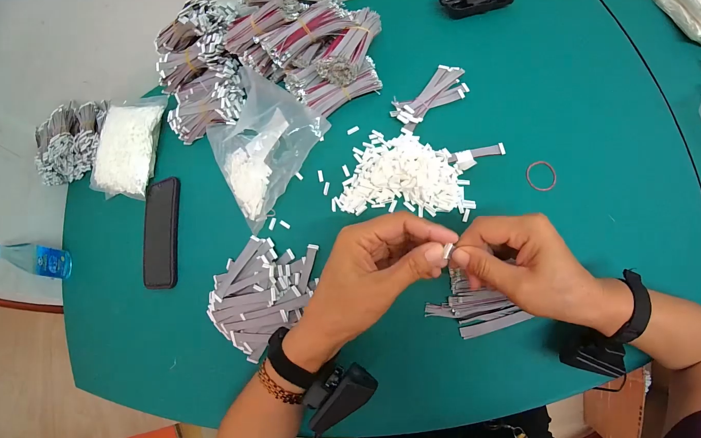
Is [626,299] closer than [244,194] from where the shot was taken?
Yes

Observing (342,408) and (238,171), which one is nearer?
(342,408)

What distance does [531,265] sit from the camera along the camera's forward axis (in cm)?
19.0

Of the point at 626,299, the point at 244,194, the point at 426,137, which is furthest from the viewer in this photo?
the point at 244,194

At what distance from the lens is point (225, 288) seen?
332 millimetres

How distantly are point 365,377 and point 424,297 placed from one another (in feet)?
0.34

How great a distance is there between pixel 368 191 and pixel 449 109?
0.433 feet

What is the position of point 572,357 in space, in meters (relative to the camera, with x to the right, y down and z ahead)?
(0.184, 0.120, 0.201)

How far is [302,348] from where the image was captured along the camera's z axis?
22.8 centimetres

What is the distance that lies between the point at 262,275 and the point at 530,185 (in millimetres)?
299

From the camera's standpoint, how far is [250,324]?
0.32 metres

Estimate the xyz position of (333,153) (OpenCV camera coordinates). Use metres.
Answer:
(-0.020, -0.076, 0.362)

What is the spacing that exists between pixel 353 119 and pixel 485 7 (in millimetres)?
251

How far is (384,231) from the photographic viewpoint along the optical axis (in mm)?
230

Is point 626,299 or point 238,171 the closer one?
point 626,299

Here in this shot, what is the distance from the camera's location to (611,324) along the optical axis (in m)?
0.17

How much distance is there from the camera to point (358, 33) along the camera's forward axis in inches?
12.58

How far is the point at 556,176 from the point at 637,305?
0.546 feet

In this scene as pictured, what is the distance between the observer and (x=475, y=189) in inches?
12.11

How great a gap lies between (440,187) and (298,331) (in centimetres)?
19.3

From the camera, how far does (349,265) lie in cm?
22.2

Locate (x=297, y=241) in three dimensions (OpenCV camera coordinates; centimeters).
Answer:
(-5.9, 2.5, 35.0)

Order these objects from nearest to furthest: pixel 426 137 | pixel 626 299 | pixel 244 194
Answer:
pixel 626 299
pixel 426 137
pixel 244 194
